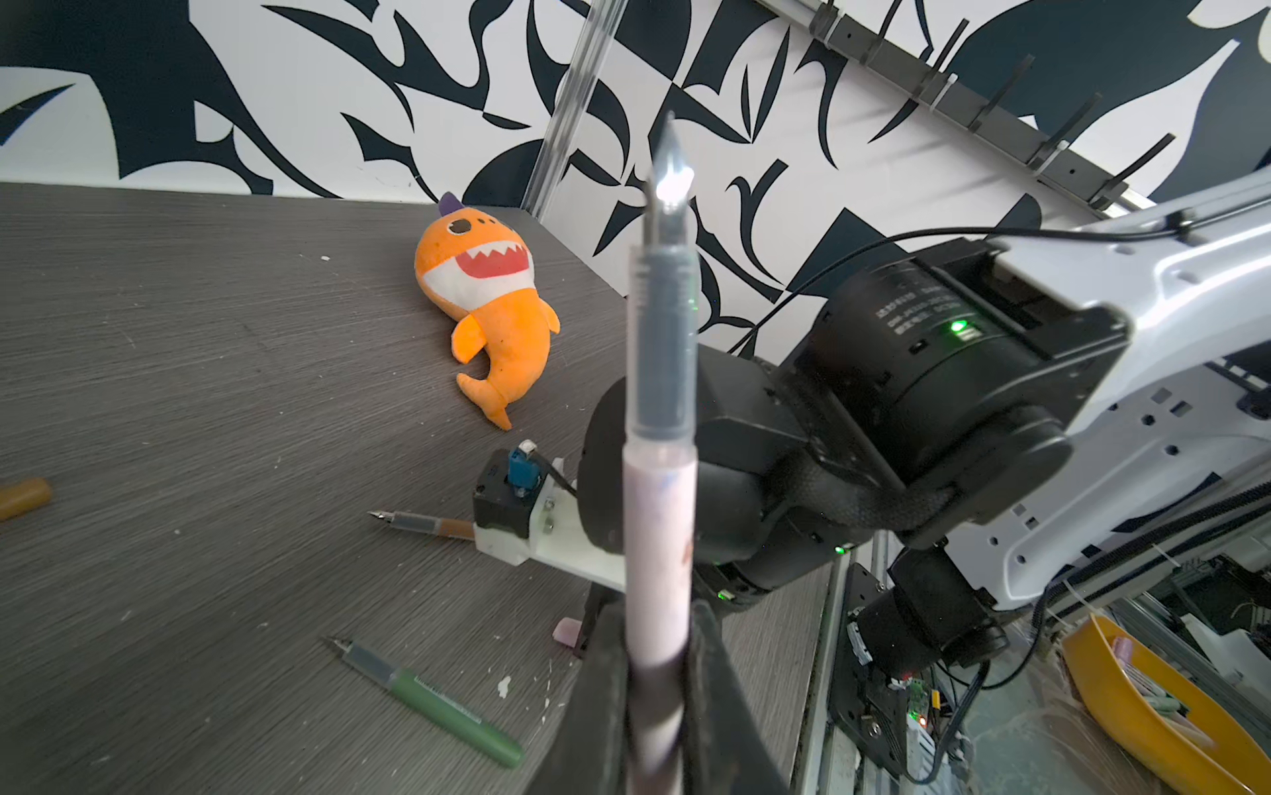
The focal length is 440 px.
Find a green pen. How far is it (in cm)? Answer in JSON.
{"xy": [441, 703], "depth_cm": 24.4}
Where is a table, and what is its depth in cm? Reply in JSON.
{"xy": [206, 345], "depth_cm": 32.7}
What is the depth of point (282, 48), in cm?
45.1
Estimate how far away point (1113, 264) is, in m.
0.147
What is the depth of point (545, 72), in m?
0.718
